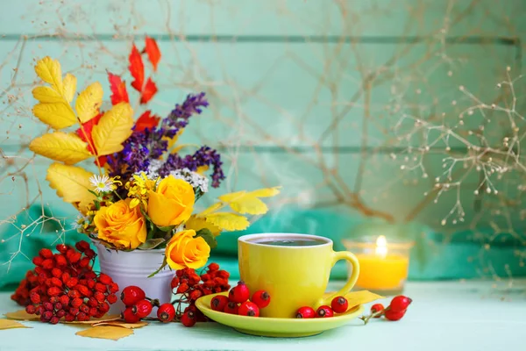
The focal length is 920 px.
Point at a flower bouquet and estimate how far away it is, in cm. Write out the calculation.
Pixel: (135, 174)
Edges: (46, 58), (203, 263)
Size in the image = √((203 - 46)² + (263 - 58)²) = 258 px
Physical size ≈ 24.2 cm
Depth = focal length · physical size / size in the image = 920 · 24.2 / 258 = 86.3 cm
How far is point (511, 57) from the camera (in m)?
1.079
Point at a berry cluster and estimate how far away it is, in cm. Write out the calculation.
Pixel: (66, 286)
Edges: (18, 286), (117, 286)
Size in the image = 117 - 18 = 99 px
Physical size ≈ 8.8 cm
Depth = focal length · physical size / size in the image = 920 · 8.8 / 99 = 81.8 cm
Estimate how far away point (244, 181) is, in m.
1.063
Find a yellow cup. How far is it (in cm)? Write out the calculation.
Pixel: (291, 271)
Edges: (239, 264), (356, 279)
Size in the image = √((356 - 239)² + (279 - 264)²) = 118 px
Physical size ≈ 10.2 cm
Depth = focal length · physical size / size in the image = 920 · 10.2 / 118 = 79.5 cm
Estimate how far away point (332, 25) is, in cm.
106.7
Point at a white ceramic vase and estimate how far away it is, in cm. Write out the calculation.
Pixel: (137, 273)
Edges: (94, 243), (171, 290)
Size in the image = √((171 - 94)² + (290 - 243)²) = 90 px
Physical size ≈ 8.3 cm
Depth = focal length · physical size / size in the image = 920 · 8.3 / 90 = 84.8 cm
